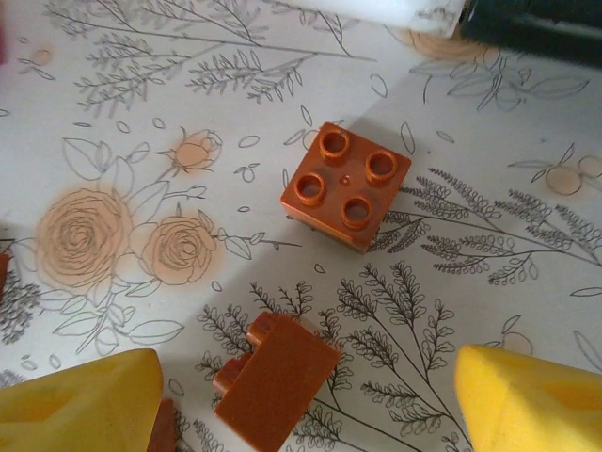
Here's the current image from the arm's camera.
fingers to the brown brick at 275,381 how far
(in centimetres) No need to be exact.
1 centimetre
